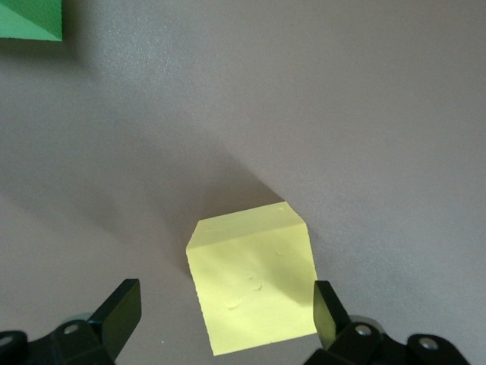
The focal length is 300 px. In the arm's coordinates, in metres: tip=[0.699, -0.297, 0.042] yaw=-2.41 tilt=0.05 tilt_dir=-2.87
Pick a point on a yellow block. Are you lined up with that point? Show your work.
Yellow block: pixel (254, 285)
Spot straight below the gripper: (226, 297)
Error right in the picture ≈ 0.016 m
Error up in the picture ≈ 0.013 m
Picture right, in the arm's axes = (cos(yaw), sin(yaw)) = (cos(-2.41), sin(-2.41)) = (-0.744, -0.668)
Picture up, in the arm's axes = (-sin(yaw), cos(yaw)) = (0.668, -0.744)
Move = error right * picture right + error up * picture up = 0.016 * (-0.744, -0.668) + 0.013 * (0.668, -0.744) = (-0.003, -0.020) m
Target = tip + move = (0.699, -0.297) + (-0.003, -0.020) = (0.696, -0.317) m
Length of the move = sqrt((-0.003)^2 + (-0.020)^2) = 0.02022 m
Lined up (within 0.02 m)? 0.02022 >= 0.02, so no
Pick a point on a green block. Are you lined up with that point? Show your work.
Green block: pixel (30, 20)
Spot straight below the gripper: (226, 297)
Error right in the picture ≈ -0.103 m
Error up in the picture ≈ 0.155 m
Picture right, in the arm's axes = (cos(yaw), sin(yaw)) = (cos(-2.41), sin(-2.41)) = (-0.744, -0.668)
Picture up, in the arm's axes = (-sin(yaw), cos(yaw)) = (0.668, -0.744)
Move = error right * picture right + error up * picture up = -0.103 * (-0.744, -0.668) + 0.155 * (0.668, -0.744) = (0.180, -0.047) m
Target = tip + move = (0.699, -0.297) + (0.180, -0.047) = (0.879, -0.344) m
Length of the move = sqrt(0.180^2 + (-0.047)^2) = 0.186 m
Lined up (within 0.02 m)? 0.186 >= 0.02, so no
